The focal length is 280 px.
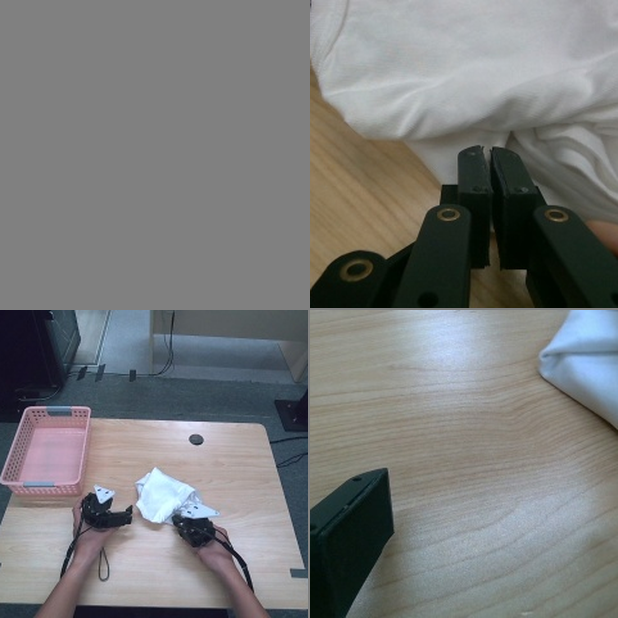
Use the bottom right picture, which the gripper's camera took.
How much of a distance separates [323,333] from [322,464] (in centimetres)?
9.2

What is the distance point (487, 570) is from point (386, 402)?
9.2cm

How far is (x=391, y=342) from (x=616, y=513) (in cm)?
14.9

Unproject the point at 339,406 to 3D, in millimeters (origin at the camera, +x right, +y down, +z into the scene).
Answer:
(-59, -27, 139)

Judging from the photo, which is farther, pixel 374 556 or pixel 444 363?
pixel 444 363

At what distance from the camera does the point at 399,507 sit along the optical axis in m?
0.112

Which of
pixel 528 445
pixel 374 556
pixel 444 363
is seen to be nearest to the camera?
pixel 374 556

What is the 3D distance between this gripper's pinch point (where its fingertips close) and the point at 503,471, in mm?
9

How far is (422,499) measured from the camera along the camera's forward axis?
11.3 centimetres

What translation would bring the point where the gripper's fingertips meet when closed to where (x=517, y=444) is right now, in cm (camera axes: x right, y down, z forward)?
(0.4, -1.7, 1.5)

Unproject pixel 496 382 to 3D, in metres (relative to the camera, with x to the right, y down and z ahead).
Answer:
(0.018, -0.044, 0.148)

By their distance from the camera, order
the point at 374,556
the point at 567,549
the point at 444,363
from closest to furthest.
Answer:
1. the point at 374,556
2. the point at 567,549
3. the point at 444,363

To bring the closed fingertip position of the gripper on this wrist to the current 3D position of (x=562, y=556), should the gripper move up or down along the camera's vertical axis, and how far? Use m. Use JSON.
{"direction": "down", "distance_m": 0.027}

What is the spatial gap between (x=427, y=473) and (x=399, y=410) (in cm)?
3.8

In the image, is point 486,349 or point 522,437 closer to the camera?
point 522,437

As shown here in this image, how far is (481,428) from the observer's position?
0.433 ft

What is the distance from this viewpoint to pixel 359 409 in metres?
0.139

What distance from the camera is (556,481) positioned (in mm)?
116

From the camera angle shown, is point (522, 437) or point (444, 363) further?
point (444, 363)

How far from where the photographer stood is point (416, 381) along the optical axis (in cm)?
14.9

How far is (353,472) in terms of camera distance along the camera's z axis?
12.0 cm

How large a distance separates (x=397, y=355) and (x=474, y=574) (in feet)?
0.407

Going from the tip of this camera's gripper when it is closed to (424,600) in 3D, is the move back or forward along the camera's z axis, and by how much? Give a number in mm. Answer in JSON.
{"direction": "back", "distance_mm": 18}

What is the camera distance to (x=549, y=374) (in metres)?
0.148

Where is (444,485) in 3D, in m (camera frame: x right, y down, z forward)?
(-0.008, 0.009, 0.116)

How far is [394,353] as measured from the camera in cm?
16.1
